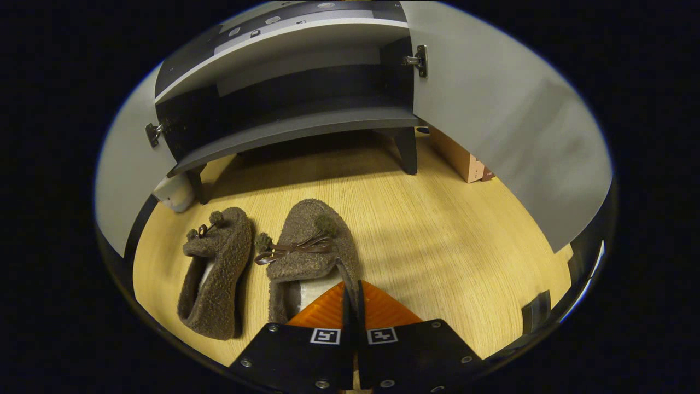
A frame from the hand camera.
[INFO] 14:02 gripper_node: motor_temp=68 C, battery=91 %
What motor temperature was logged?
The logged motor temperature was 68 C.
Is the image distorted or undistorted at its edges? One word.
Distorted
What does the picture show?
A gripper with orange fingertips is over a pair of fuzzy brown shoes on a wood-look surface, in front of an open dark cabinet with light doors.
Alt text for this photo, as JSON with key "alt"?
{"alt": "Wrist-camera view of two fuzzy brown shoes on a wood-look floor in front of an open cabinet"}
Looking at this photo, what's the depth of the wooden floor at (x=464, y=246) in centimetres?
20.7 centimetres.
